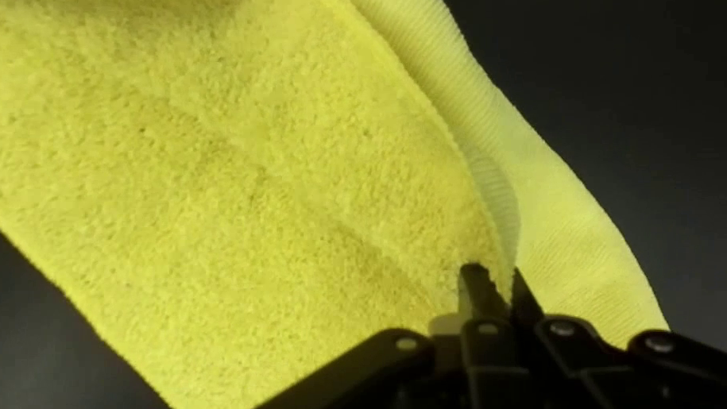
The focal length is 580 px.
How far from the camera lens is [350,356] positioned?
0.115 m

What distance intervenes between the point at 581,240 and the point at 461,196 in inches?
1.59

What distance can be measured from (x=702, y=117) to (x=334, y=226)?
15.3cm

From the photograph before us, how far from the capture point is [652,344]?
0.117 meters

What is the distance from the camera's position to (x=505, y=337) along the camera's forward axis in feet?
0.404

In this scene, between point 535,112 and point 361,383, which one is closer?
point 361,383

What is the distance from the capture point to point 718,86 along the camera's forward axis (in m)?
0.223

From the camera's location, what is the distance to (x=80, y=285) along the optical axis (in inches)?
7.84

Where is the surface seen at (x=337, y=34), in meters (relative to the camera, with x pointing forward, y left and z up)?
(0.176, 0.008, 0.050)

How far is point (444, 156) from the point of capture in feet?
0.579

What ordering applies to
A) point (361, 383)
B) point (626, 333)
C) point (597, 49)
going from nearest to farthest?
point (361, 383) → point (626, 333) → point (597, 49)

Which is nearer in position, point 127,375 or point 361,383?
point 361,383

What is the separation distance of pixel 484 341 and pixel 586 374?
0.96 inches

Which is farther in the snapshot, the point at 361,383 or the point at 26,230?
the point at 26,230

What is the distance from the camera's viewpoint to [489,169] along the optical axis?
0.177 m

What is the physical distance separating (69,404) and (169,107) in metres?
0.122

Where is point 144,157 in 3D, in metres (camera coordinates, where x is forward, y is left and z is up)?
(0.189, 0.070, 0.015)

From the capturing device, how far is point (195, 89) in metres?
0.181

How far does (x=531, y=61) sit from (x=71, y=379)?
20.6 centimetres

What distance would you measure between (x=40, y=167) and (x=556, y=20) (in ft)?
0.594

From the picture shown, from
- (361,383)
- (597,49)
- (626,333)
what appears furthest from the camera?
(597,49)

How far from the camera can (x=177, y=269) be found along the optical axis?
198 millimetres

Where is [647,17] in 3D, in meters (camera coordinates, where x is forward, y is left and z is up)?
(0.214, -0.105, 0.069)
